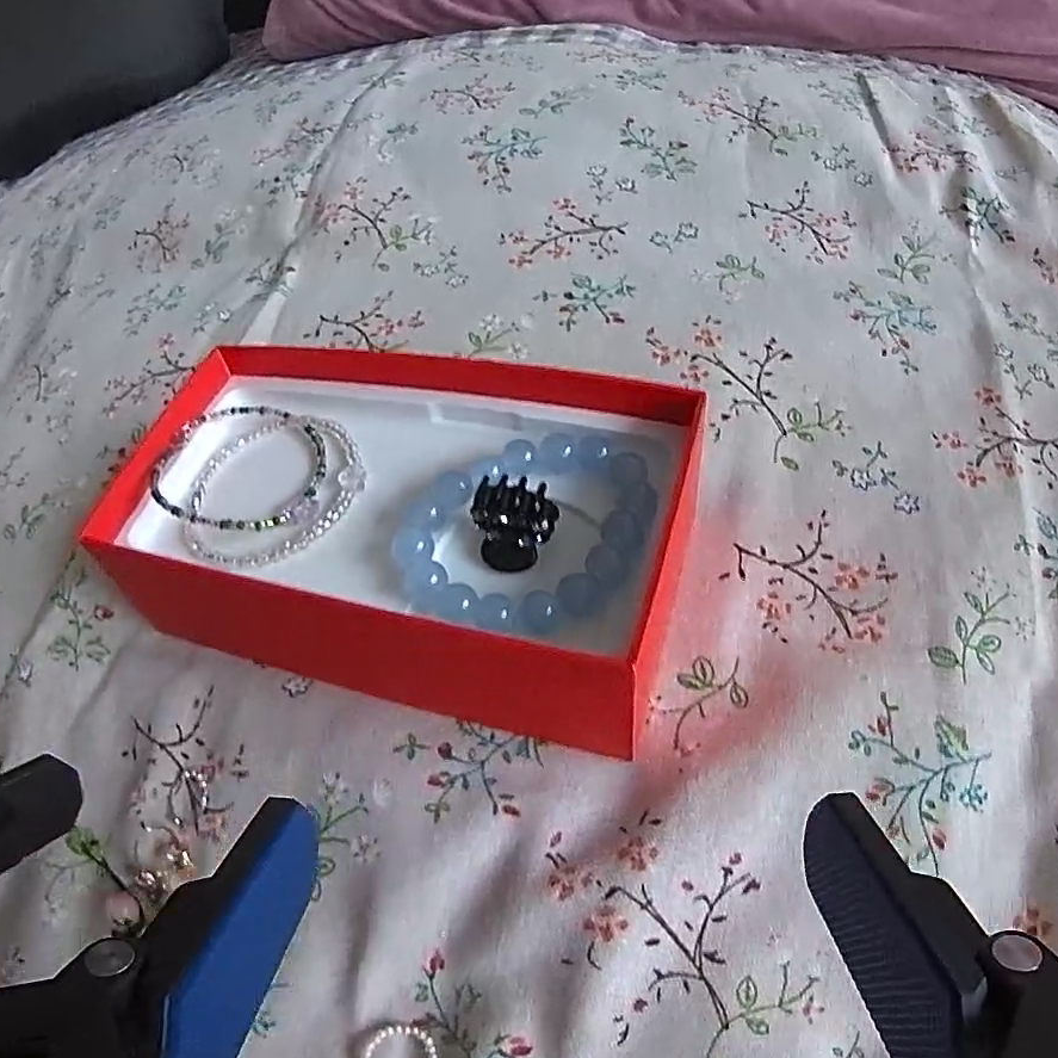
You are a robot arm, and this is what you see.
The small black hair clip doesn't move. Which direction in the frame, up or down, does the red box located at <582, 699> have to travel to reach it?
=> up
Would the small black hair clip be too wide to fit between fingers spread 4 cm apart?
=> No
